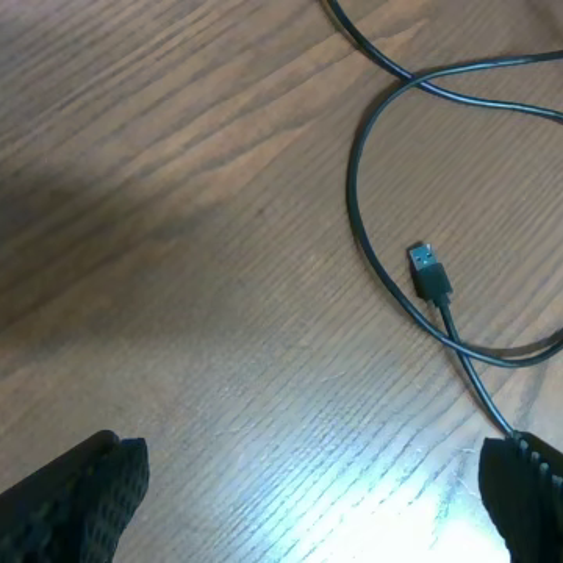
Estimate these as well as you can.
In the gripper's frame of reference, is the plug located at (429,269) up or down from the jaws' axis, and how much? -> down by 41 mm
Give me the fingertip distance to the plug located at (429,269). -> roughly 189 mm
